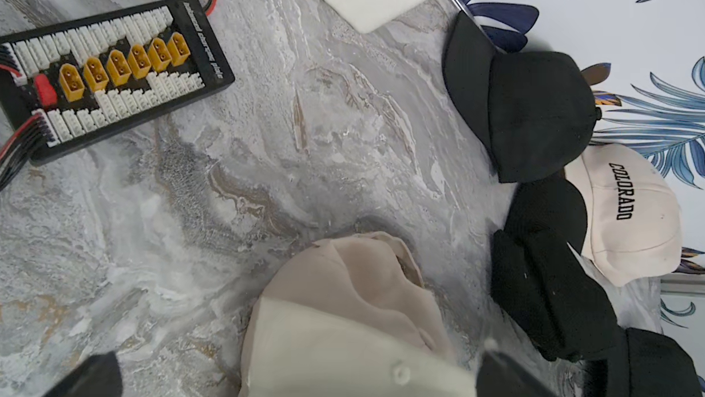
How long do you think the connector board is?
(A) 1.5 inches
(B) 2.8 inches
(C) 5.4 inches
C
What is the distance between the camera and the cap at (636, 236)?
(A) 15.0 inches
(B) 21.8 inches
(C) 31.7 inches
B
